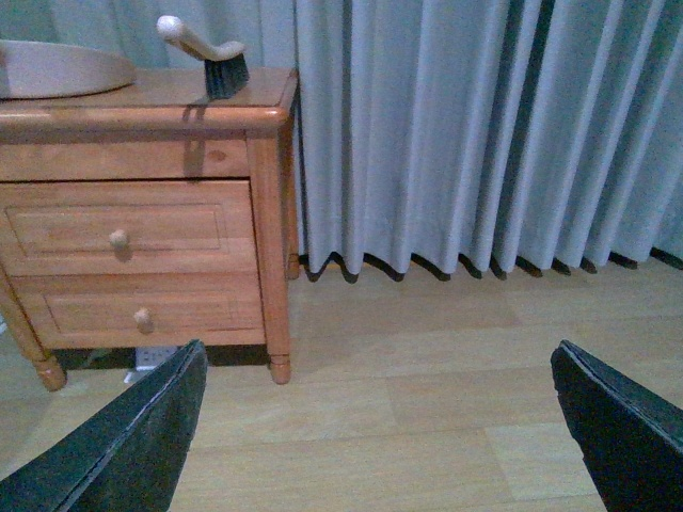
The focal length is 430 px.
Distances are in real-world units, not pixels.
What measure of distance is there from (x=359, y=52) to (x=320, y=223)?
355mm

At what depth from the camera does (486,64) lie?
2.669 feet

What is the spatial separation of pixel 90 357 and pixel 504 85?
3.243ft

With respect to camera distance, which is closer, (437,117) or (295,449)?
(295,449)

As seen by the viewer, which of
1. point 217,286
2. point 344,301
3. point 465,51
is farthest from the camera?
point 344,301

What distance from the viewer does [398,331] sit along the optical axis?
95.1 centimetres

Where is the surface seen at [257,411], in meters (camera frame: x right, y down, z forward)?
(-0.150, 0.269, 0.759)

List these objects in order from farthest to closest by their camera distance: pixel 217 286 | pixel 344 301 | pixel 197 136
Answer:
1. pixel 344 301
2. pixel 217 286
3. pixel 197 136

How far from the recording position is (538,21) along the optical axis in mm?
798

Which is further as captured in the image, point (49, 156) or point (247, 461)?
point (247, 461)

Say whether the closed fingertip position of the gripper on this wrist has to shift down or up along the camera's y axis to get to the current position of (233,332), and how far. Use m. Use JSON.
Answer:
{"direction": "down", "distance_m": 0.096}

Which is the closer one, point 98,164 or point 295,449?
point 98,164

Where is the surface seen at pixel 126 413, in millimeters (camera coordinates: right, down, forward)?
(-38, 27, 74)

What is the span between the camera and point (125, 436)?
0.229 feet

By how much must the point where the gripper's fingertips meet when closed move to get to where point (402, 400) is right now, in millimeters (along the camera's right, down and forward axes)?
(106, 236, 686)

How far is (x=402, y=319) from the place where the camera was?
0.980m

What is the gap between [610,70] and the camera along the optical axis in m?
0.836

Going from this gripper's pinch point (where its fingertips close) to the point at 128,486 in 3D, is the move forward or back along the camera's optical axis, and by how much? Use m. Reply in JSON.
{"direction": "back", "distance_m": 0.029}

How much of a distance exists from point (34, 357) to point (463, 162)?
0.887 metres

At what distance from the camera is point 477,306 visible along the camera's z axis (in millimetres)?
1009

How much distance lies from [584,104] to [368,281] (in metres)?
0.608

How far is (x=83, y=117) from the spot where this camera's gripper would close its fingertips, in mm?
561

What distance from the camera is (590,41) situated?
0.799m

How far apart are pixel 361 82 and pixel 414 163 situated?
198mm

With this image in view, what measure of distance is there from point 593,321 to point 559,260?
18.3cm

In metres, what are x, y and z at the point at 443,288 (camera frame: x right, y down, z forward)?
(0.256, 0.069, 1.068)

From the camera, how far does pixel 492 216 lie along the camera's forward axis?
98.4cm
